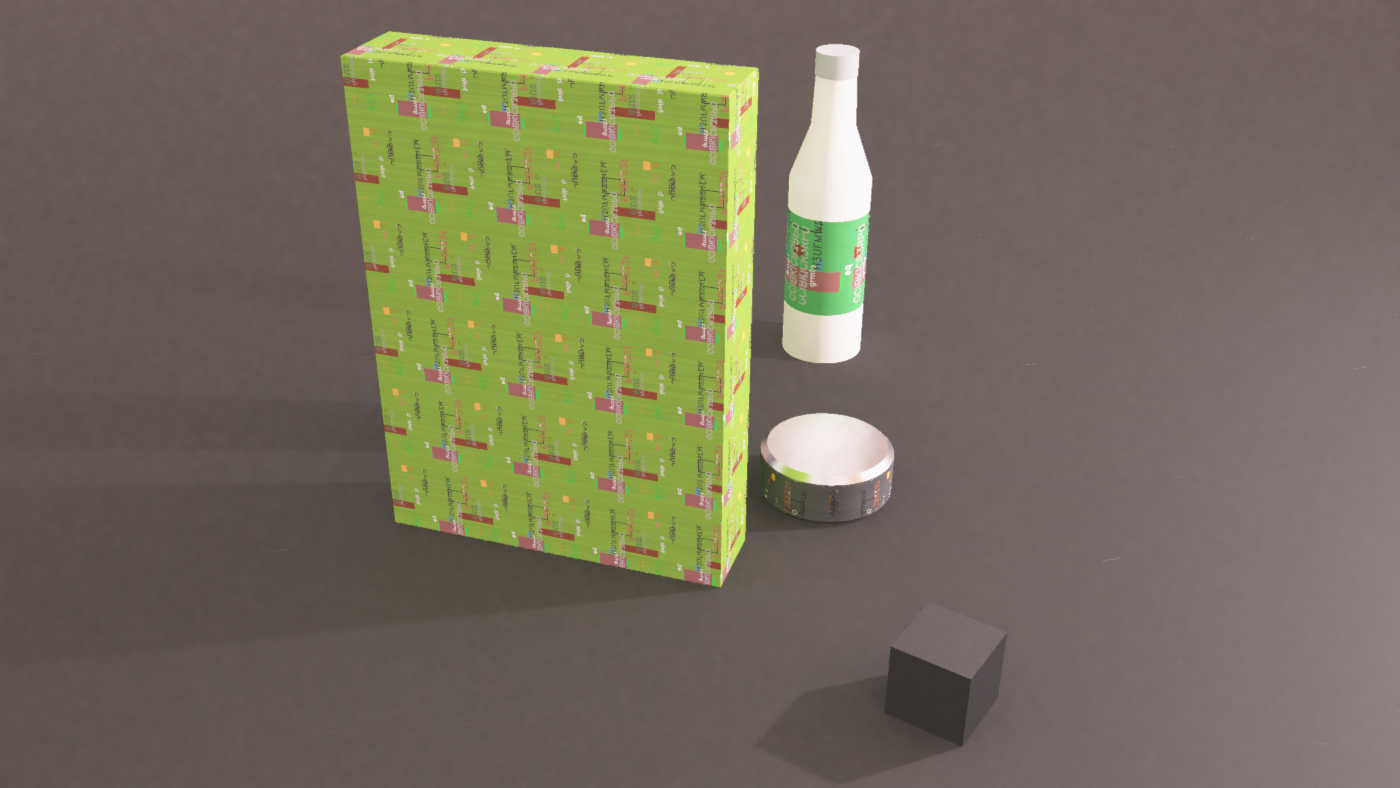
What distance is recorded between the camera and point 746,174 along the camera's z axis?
729mm

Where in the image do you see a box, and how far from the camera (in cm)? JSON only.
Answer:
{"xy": [560, 294], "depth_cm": 75.9}

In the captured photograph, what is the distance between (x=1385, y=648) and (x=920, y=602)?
10.04 inches

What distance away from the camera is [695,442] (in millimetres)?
777

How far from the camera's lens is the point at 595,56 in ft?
2.407

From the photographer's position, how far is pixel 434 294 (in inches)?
30.90

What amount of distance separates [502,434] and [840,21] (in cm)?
129.4

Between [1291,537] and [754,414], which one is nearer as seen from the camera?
[1291,537]

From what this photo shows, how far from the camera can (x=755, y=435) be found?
3.188 feet

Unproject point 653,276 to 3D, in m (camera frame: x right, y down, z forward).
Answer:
(-0.024, -0.062, 0.736)

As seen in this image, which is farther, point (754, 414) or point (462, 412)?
point (754, 414)

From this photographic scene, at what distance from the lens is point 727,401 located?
30.15 inches

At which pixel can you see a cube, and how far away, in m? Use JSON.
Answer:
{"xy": [945, 673], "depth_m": 0.693}

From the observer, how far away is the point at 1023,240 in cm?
127.7

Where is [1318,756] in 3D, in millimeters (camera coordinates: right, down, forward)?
(309, 181, 703)

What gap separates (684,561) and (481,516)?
0.425ft

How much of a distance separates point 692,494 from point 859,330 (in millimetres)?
323

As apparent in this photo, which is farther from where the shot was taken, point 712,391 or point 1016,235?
point 1016,235

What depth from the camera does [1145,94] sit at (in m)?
1.667
